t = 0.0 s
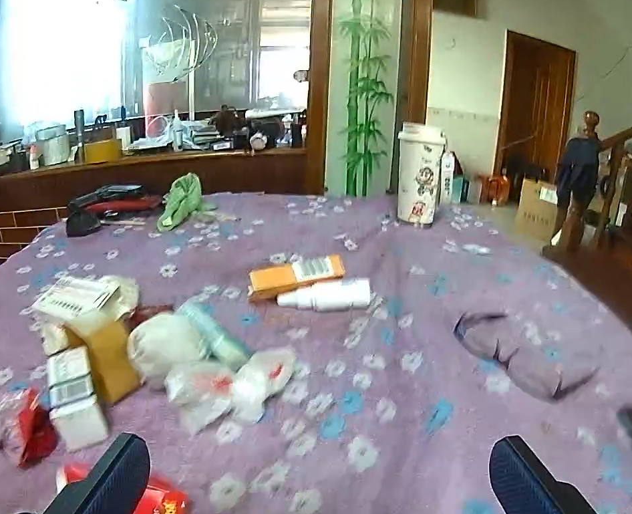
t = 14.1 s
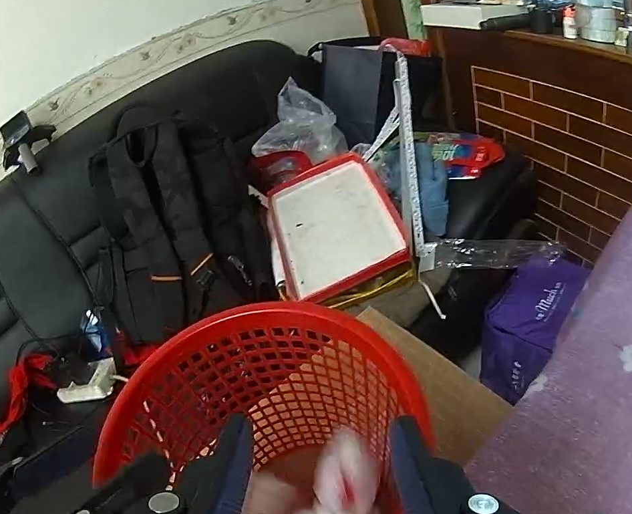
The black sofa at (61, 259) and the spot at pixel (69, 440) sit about 819 mm from each other.
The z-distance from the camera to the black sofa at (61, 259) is 840 mm.
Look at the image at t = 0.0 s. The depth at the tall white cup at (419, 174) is 706 mm.
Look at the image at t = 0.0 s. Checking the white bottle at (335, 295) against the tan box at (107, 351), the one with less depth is the tan box.
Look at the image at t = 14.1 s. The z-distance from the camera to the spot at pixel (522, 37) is 749 mm.
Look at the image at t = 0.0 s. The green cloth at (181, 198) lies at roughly 723 mm from the camera.
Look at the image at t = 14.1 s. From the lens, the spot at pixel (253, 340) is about 286 mm away.
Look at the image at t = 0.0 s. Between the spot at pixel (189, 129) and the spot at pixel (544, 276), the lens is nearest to the spot at pixel (544, 276).
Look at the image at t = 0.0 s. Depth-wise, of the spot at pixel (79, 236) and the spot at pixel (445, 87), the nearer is the spot at pixel (79, 236).
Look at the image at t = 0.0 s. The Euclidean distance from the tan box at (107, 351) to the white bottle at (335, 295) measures 243 mm.
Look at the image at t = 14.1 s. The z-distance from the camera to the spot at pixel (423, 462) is 86 mm.
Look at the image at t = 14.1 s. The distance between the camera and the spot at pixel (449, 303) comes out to 742 mm.
